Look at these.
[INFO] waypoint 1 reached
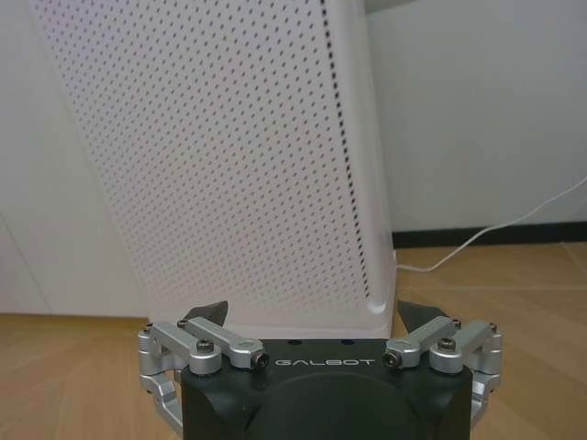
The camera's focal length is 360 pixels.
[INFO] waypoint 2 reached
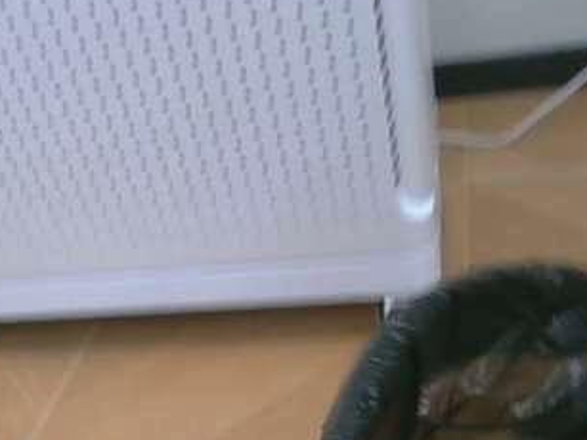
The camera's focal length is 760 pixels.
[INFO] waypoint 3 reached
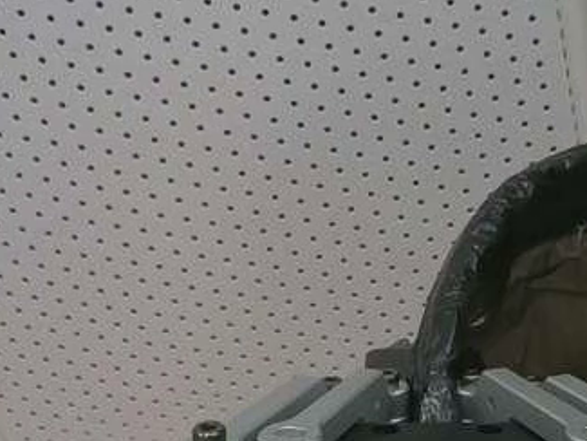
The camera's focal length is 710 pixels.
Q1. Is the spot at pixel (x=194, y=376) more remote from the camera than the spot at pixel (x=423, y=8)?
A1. yes

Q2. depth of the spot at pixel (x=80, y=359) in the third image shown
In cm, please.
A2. 59.9 cm

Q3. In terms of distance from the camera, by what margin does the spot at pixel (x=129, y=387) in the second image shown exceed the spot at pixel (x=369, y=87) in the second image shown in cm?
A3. 14.8 cm

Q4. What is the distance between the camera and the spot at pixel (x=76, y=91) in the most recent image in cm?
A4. 50.0 cm

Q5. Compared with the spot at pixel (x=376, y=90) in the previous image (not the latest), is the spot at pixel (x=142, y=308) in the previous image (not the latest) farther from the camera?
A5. yes

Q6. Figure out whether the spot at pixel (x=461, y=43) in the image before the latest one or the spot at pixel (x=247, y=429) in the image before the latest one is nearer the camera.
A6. the spot at pixel (x=247, y=429) in the image before the latest one

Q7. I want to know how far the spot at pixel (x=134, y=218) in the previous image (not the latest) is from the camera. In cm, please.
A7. 66.6 cm

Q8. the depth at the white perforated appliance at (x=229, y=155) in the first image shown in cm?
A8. 62.0 cm

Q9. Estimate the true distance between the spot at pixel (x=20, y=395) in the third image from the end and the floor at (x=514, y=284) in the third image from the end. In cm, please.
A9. 121.5 cm

